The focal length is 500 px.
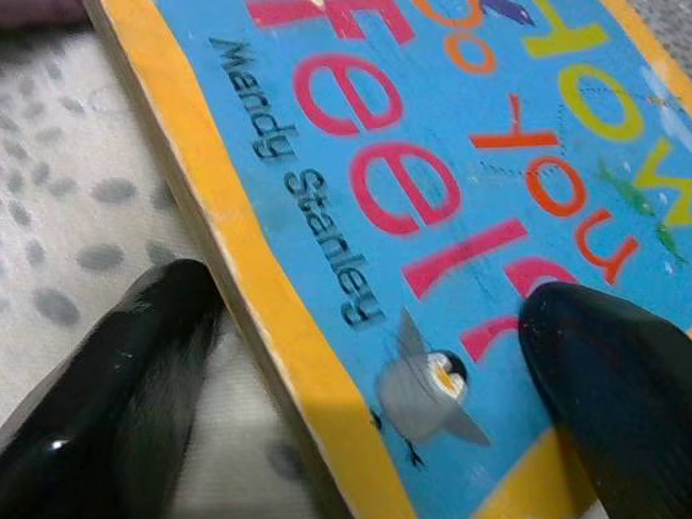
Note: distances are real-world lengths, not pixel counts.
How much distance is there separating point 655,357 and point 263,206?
6.5 cm

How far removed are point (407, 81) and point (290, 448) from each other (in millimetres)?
84

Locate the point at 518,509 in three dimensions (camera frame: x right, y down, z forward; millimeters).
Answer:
(29, 42, 83)

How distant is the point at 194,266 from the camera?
97mm

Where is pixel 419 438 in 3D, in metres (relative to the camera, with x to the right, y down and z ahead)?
(0.012, 0.029, 0.081)

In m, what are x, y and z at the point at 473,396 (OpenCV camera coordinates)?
(0.022, 0.024, 0.088)

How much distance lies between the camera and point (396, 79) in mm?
115

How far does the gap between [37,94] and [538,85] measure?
0.124 meters

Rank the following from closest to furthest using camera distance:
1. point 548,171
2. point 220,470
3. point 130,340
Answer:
point 130,340, point 220,470, point 548,171

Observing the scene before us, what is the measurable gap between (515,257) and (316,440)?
0.191 ft

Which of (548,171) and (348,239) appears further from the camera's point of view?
(548,171)

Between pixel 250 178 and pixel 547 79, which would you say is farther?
pixel 547 79

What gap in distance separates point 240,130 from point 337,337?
4.4cm

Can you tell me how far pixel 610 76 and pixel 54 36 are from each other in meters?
0.147

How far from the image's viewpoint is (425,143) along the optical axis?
0.112 meters

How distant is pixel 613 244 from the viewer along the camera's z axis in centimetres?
11.7

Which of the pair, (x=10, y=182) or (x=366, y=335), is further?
(x=10, y=182)

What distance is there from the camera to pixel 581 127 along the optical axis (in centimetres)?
13.0

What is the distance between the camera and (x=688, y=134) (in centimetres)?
14.2

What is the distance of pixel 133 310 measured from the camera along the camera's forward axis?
7.5 cm

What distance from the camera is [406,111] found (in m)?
0.112

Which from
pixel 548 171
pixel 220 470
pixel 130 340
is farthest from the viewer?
pixel 548 171

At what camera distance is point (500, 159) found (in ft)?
0.387
